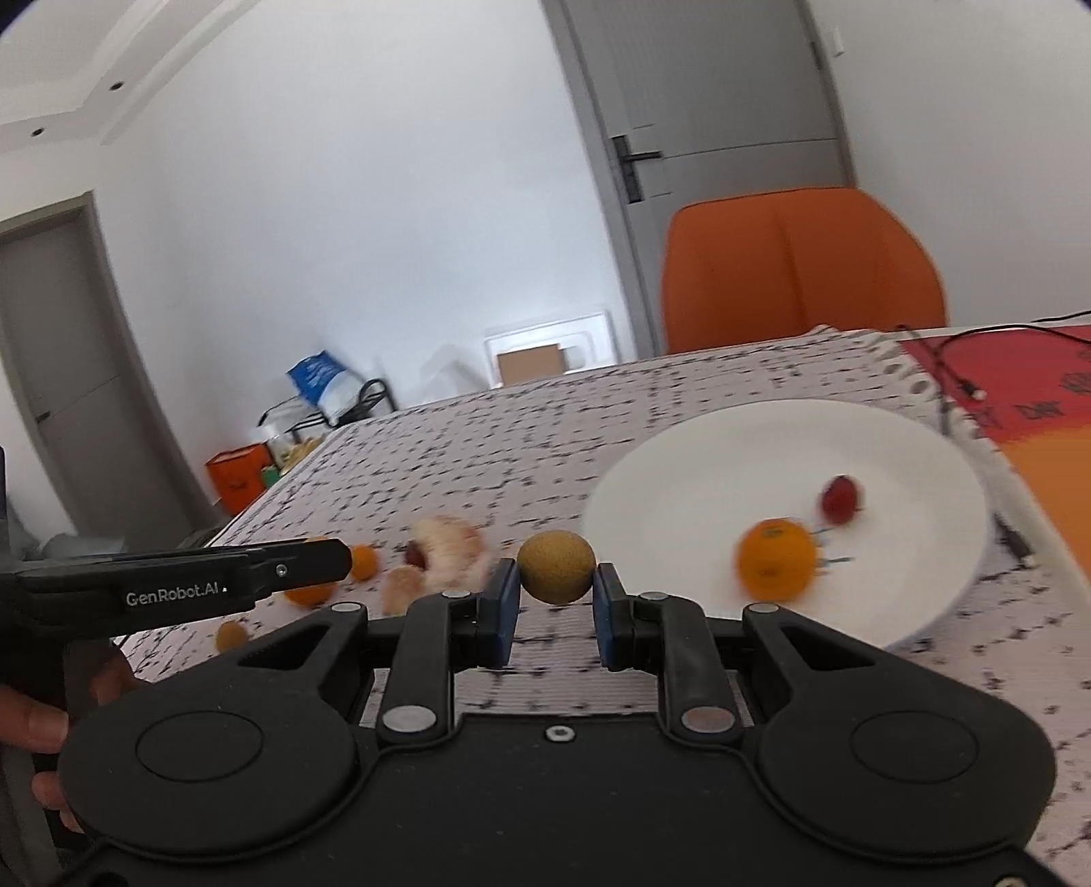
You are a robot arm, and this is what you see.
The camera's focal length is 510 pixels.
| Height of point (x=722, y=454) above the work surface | 0.8 inches |
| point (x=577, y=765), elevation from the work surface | 5.2 inches |
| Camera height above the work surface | 7.3 inches |
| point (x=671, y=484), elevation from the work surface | 0.7 inches |
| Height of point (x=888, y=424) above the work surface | 1.4 inches |
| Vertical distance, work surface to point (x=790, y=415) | 1.3 inches |
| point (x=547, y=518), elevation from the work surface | 0.0 inches |
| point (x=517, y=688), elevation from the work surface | 0.0 inches |
